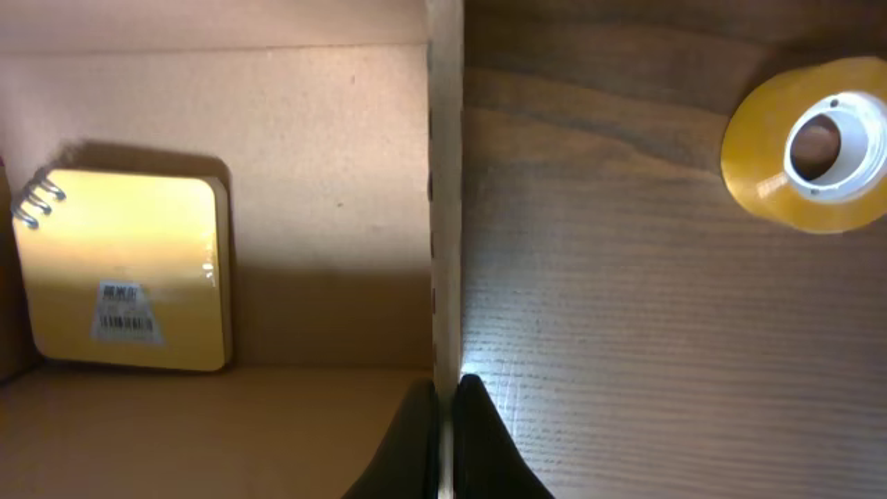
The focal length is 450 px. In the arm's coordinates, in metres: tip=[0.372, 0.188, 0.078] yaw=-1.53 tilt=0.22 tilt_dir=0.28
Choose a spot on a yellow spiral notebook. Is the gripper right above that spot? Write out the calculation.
Yellow spiral notebook: at (121, 233)
Going straight down, the gripper lands at: (452, 287)
Error right in the picture ~ -0.124 m
Error up in the picture ~ 0.023 m
Picture right, in the arm's axes = (cos(yaw), sin(yaw)) = (cos(-1.53), sin(-1.53)) = (0.041, -0.999)
Picture up, in the arm's axes = (-sin(yaw), cos(yaw)) = (0.999, 0.041)
Move = error right * picture right + error up * picture up = -0.124 * (0.041, -0.999) + 0.023 * (0.999, 0.041) = (0.018, 0.125) m
Target = tip + move = (0.372, 0.188) + (0.018, 0.125) = (0.390, 0.313) m
Distance to move = sqrt(0.018**2 + 0.125**2) = 0.126 m
Lined up (within 0.02 m)? 0.126 >= 0.02, so no
